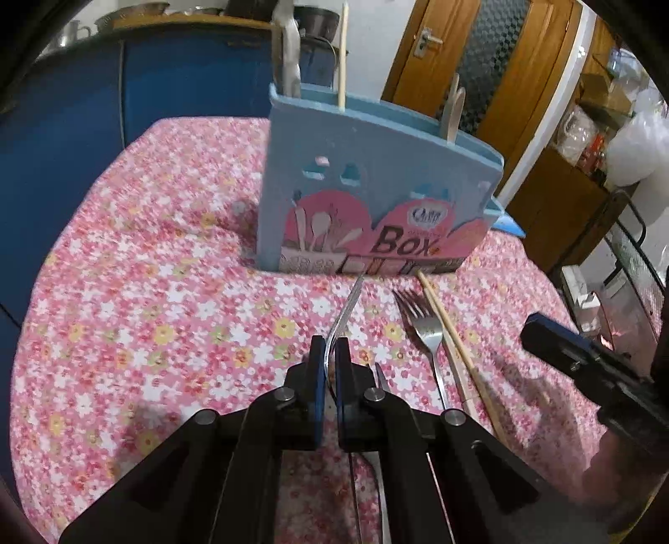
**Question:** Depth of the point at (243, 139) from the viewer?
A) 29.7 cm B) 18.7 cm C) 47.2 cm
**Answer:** A) 29.7 cm

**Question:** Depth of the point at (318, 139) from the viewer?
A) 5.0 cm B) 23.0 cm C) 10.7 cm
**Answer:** C) 10.7 cm

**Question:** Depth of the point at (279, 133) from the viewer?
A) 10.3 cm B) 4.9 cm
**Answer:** A) 10.3 cm

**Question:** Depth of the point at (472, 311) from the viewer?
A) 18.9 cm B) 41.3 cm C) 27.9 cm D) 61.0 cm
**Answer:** A) 18.9 cm

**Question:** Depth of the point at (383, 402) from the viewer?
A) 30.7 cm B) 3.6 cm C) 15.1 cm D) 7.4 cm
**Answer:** D) 7.4 cm

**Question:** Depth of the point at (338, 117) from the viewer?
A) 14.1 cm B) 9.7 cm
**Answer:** B) 9.7 cm

